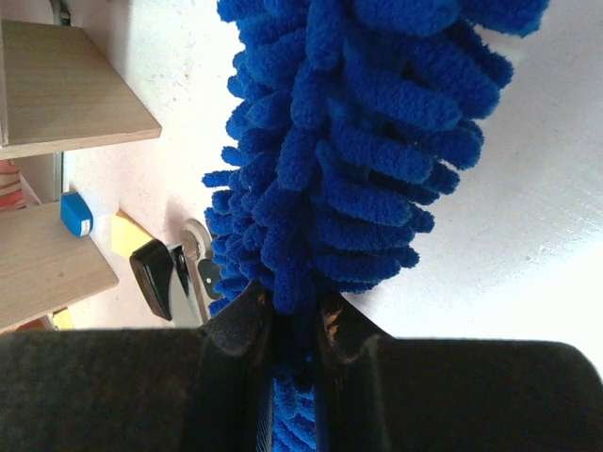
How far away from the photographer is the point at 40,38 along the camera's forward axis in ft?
1.038

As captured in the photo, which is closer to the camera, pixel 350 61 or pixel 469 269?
pixel 350 61

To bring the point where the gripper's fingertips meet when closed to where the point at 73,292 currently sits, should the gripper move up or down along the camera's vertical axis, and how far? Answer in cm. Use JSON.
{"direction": "down", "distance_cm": 5.8}

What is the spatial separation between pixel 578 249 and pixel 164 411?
181mm

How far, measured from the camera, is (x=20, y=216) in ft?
1.552

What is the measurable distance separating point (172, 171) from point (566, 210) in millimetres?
289

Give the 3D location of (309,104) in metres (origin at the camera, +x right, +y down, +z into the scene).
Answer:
(0.002, -0.030, 0.088)

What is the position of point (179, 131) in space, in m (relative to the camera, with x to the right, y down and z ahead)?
(-0.100, -0.081, 0.307)

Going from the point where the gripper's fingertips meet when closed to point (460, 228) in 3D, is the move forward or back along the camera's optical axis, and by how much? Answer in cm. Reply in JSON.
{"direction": "forward", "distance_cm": 3.8}

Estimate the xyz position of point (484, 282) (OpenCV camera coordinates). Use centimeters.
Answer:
(9.3, 2.7, 18.7)

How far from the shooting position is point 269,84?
0.317ft

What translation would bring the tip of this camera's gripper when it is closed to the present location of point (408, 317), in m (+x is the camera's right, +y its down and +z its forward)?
(0.066, 0.035, 0.073)

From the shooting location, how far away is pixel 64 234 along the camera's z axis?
1.597 feet

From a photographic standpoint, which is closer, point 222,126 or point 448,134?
point 448,134

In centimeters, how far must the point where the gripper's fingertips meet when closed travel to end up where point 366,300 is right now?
10.3

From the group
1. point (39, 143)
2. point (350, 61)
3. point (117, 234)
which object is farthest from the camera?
point (117, 234)

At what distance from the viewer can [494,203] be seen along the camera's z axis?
6.83 inches

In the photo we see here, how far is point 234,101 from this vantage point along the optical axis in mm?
259

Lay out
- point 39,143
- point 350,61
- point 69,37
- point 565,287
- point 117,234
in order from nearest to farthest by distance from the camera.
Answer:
point 350,61
point 565,287
point 39,143
point 69,37
point 117,234

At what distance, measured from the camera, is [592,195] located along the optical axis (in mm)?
150

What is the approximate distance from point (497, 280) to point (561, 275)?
2.7cm

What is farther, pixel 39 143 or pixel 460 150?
pixel 39 143

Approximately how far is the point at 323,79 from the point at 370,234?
0.133 feet

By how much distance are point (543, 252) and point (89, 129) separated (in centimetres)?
30.5

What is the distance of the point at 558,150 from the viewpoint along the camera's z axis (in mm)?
152

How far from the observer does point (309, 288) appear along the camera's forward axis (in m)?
0.105

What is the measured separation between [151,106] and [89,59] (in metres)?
0.074
